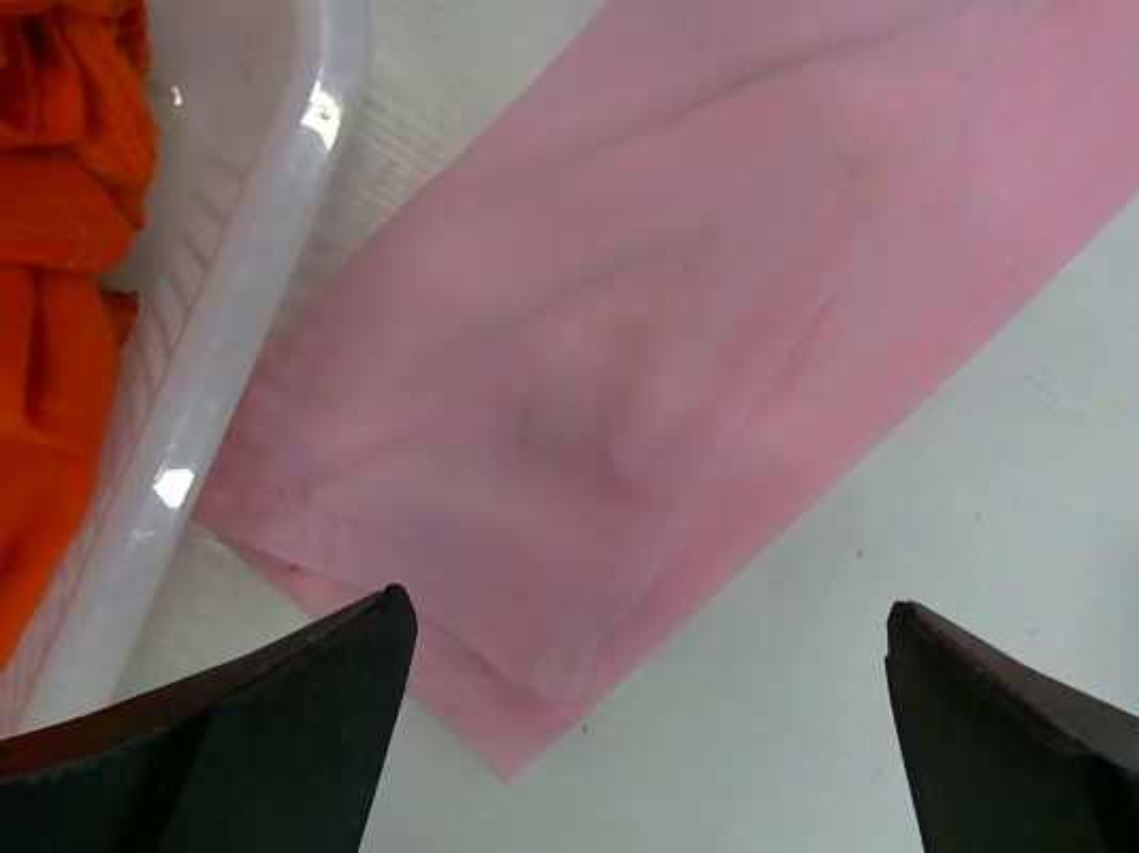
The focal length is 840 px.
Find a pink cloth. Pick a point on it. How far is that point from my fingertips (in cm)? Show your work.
Where the fingertips would meet: pixel (646, 616), depth ≈ 14.9 cm
Pink cloth: pixel (751, 218), depth ≈ 30.8 cm
Forward = object depth - fingertip depth = 30.8 - 14.9 = 15.9 cm
Right of the fingertips ≈ 3.3 cm
Down from the fingertips ≈ -12.8 cm
Distance = √(forward² + right² + down²) = √(15.9² + 3.3² + (-12.8)²) = 20.7 cm
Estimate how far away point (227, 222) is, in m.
0.170
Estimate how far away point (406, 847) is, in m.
0.339
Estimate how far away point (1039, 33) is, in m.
0.327
